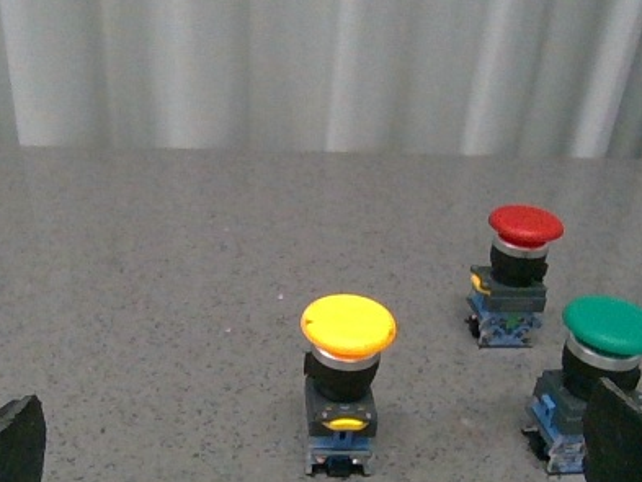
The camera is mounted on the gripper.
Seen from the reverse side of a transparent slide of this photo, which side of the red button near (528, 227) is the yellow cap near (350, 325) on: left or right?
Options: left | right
right

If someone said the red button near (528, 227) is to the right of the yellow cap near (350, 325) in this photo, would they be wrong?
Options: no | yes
no

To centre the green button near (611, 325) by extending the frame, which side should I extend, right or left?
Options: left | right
right

